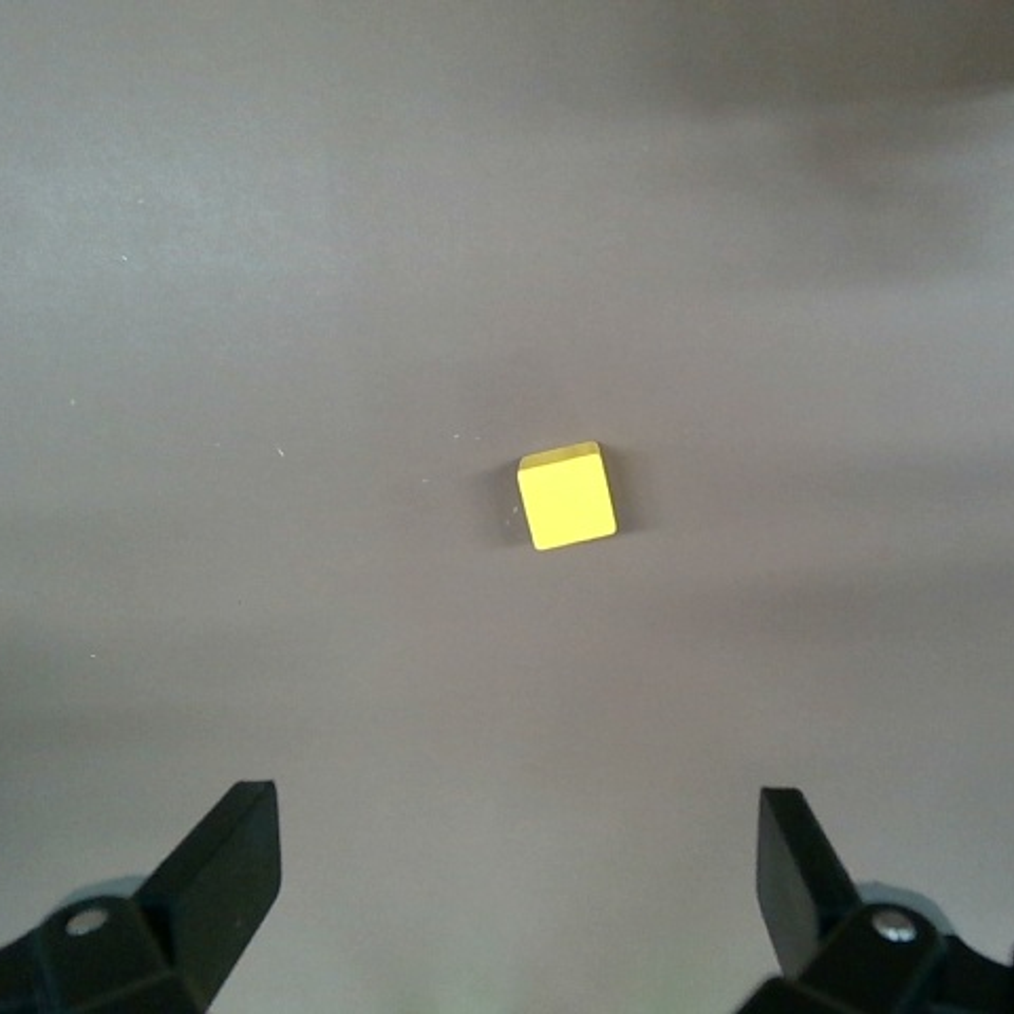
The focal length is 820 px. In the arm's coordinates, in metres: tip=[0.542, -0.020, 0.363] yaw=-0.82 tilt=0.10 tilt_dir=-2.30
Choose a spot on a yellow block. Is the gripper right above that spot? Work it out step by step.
Yellow block: at (562, 484)
Where the gripper would land: (550, 498)
Gap right in the image ≈ 0.008 m
Gap up in the image ≈ 0.008 m
Image right, in the arm's axes = (cos(yaw), sin(yaw)) = (cos(-0.82), sin(-0.82)) = (0.682, -0.731)
Image up, in the arm's axes = (-sin(yaw), cos(yaw)) = (0.731, 0.682)
Move = gap right × image right + gap up × image up = 0.008 × (0.682, -0.731) + 0.008 × (0.731, 0.682) = (0.011, 0.000) m
Goal = tip + move = (0.542, -0.020) + (0.011, 0.000) = (0.553, -0.020) m
Length of the move = √(0.011² + 0.000²) = 0.011 m
Lined up (within 0.02 m)? 0.011 < 0.02, so yes
